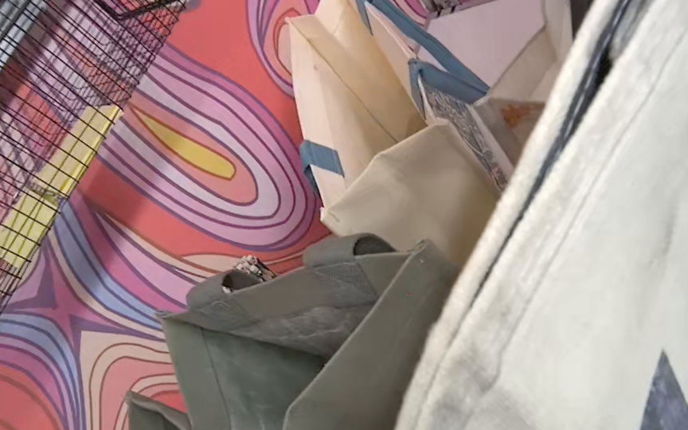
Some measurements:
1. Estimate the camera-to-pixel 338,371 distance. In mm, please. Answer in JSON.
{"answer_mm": 256}
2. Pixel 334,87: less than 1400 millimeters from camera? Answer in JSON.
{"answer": true}
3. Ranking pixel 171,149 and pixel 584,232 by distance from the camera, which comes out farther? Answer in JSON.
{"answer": "pixel 171,149"}
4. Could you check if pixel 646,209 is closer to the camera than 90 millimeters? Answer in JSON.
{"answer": false}
